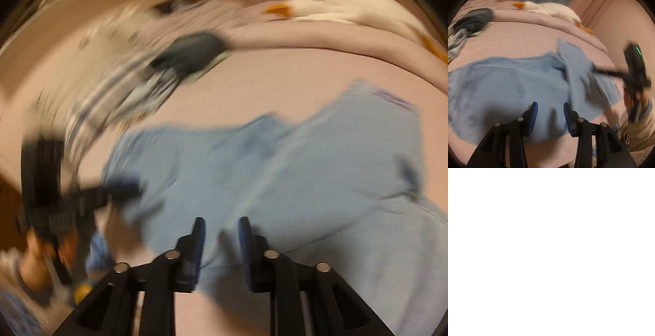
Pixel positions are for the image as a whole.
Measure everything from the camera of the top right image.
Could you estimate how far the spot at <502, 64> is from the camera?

163 mm

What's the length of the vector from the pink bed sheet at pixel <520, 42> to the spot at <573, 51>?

253 mm

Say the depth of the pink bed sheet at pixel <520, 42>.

235 mm

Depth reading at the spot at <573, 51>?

362 mm

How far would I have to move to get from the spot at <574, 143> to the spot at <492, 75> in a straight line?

229 mm

